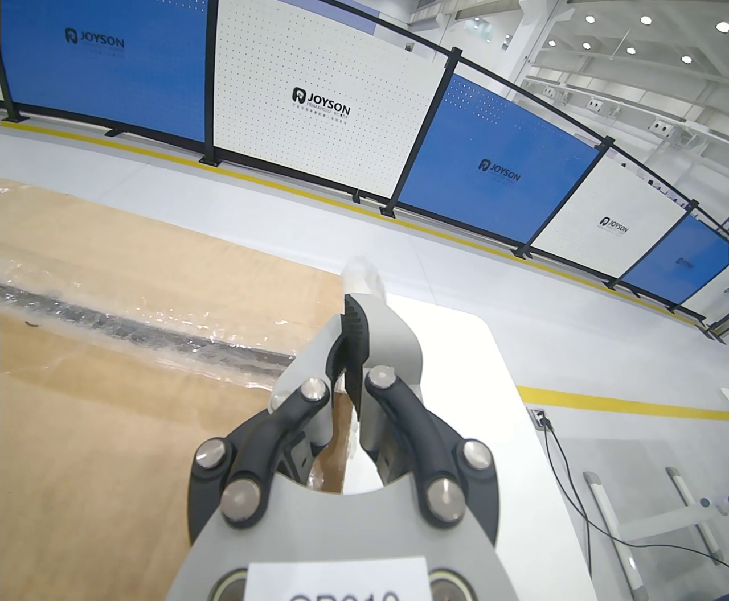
1. Which one is more distant from the lens: the spot at pixel (357, 186) or the spot at pixel (585, 238)?
The spot at pixel (585, 238)
2. Give the depth of the spot at pixel (417, 119) relative to the camera. [m]
2.00 metres
3. the camera and the spot at pixel (535, 219) more than 1 metre apart?
Yes
4. Is the spot at pixel (650, 313) nearer the camera than the spot at pixel (628, 187), or is it the reverse?
The spot at pixel (628, 187)
